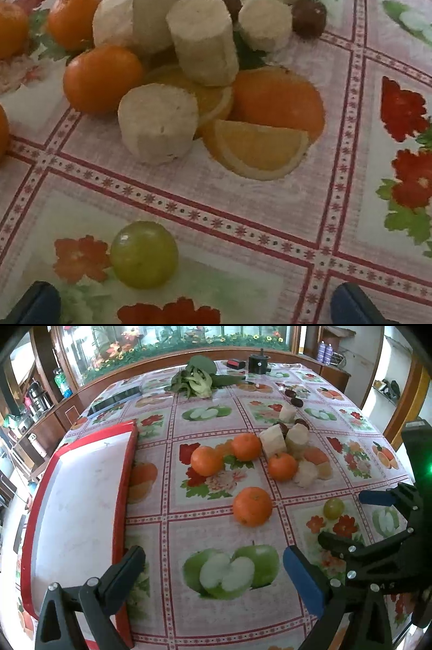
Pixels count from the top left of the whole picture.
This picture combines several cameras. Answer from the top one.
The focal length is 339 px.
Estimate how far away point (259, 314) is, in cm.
11.2
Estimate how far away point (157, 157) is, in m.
0.13
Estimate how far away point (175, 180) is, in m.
0.13
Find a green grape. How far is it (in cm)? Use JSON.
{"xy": [145, 255], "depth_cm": 10.3}
